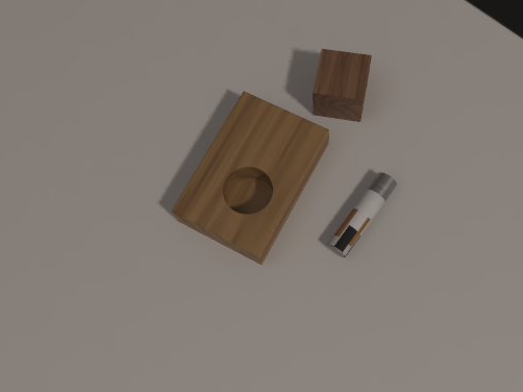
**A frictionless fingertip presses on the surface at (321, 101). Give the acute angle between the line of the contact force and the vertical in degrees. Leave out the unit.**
90

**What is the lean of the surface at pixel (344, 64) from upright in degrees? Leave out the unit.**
90

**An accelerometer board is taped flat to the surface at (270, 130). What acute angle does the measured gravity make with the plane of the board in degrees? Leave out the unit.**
90

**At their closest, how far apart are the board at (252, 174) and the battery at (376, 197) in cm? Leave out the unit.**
2.3

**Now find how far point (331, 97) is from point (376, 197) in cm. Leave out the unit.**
5.2

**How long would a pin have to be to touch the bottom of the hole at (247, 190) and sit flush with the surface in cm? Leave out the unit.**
1.6

